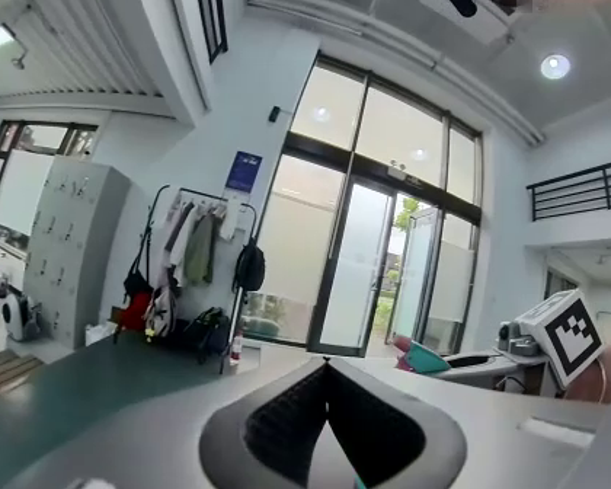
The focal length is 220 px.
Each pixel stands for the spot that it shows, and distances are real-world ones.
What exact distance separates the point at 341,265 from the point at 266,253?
920mm

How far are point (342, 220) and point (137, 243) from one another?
91.63 inches

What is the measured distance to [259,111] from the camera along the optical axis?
236.1 centimetres

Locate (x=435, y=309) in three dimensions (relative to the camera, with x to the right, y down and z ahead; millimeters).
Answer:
(1928, 966, 2860)

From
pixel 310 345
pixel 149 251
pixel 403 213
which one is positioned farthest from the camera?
pixel 403 213

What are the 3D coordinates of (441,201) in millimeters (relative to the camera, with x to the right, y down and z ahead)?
(2054, -675, 2956)

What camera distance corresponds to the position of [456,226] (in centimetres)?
309.9

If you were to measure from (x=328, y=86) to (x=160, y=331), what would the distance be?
364.2cm

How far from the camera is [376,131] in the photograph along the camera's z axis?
292.5 cm

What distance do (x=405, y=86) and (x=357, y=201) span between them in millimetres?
2374

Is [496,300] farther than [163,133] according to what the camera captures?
Yes

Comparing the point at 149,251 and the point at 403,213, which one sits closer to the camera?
the point at 149,251

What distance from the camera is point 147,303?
5.594ft

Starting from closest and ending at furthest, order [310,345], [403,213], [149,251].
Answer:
[149,251] → [310,345] → [403,213]

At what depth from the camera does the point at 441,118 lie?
3.233 meters

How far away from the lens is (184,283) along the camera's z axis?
1.727 metres

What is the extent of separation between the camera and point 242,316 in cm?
246.7

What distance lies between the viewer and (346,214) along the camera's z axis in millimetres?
2766

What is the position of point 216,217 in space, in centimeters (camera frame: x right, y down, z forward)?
(-77.2, -23.4, 185.1)

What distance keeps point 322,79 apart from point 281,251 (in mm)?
2611

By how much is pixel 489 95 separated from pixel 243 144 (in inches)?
162.78

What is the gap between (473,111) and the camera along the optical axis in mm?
2980

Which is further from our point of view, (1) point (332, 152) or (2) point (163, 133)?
(1) point (332, 152)
